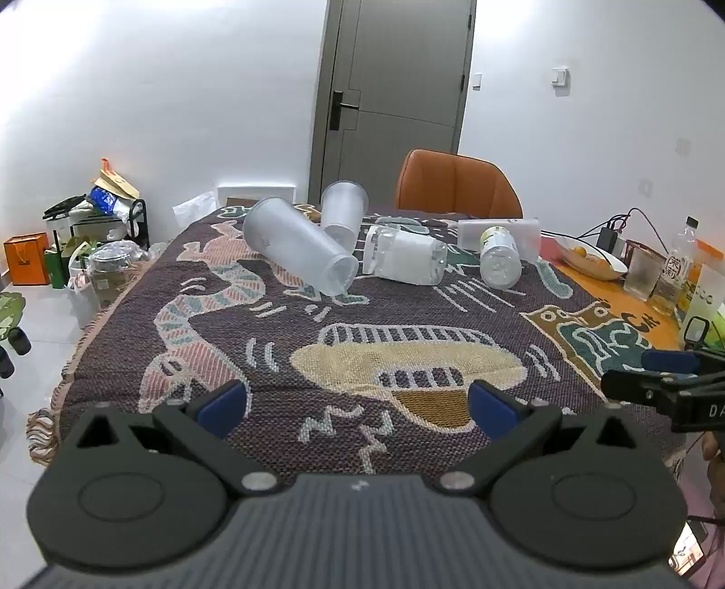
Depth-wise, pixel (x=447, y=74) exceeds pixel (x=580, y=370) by 4.3 feet.
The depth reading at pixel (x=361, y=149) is 5.9 feet.
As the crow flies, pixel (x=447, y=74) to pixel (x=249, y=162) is 4.2 feet.
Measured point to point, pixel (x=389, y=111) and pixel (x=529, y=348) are 5.8 feet apart.
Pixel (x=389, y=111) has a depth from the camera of 5.6 feet.
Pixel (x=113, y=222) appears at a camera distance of 4.8 feet.
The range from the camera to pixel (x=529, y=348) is 1.1 feet.
